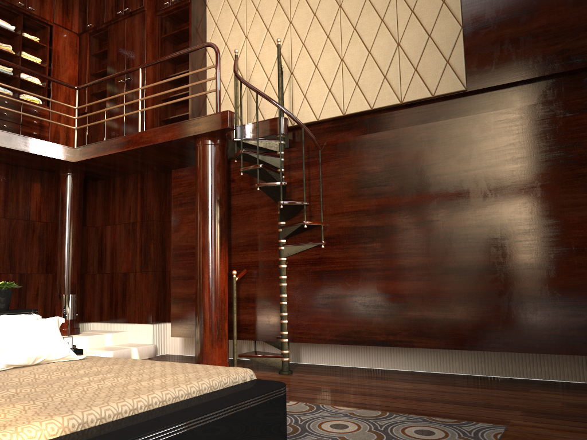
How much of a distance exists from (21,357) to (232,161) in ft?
9.42

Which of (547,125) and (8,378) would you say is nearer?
(8,378)

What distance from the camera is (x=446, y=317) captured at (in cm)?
389

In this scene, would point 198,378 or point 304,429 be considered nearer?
point 198,378

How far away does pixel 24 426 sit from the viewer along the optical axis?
1.59 m

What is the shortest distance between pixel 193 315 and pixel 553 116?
3.70m

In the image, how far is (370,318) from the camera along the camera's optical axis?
4.20 metres

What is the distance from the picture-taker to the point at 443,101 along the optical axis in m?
4.73

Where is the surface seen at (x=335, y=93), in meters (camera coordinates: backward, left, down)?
(-5.22, -0.43, -1.30)

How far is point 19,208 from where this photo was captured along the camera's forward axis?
5761 millimetres

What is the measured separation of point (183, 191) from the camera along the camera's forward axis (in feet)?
17.8

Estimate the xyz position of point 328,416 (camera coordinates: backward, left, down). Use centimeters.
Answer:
(-305, -21, 118)

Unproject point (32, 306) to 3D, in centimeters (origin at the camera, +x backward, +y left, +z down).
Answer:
(-579, 298, 98)

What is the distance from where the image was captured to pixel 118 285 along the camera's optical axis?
6.26 m

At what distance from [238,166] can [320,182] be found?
97cm

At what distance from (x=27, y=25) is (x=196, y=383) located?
607 centimetres

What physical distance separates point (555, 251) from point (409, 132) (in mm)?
1436

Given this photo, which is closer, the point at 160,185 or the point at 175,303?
the point at 175,303

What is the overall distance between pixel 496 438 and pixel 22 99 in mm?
6079

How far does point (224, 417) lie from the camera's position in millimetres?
1982

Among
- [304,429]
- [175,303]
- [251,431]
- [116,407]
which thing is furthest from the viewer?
[175,303]

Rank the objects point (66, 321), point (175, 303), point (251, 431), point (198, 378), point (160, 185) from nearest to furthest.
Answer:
point (251, 431), point (198, 378), point (175, 303), point (66, 321), point (160, 185)

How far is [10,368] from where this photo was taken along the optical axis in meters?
2.68
